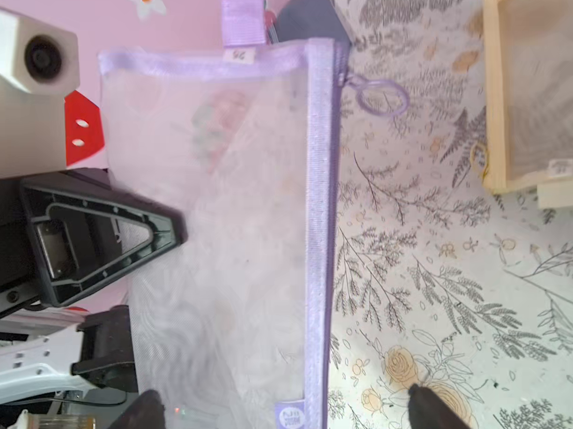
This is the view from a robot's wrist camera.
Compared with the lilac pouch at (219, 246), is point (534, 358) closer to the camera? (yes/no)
No.
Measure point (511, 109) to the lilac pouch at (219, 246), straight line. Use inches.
~10.5 inches
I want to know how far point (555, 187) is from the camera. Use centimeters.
22.1 centimeters, roughly.
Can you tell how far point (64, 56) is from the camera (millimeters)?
128 millimeters or so.
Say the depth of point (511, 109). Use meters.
The camera is 0.265 meters from point (511, 109).
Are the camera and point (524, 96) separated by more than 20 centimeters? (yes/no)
Yes.
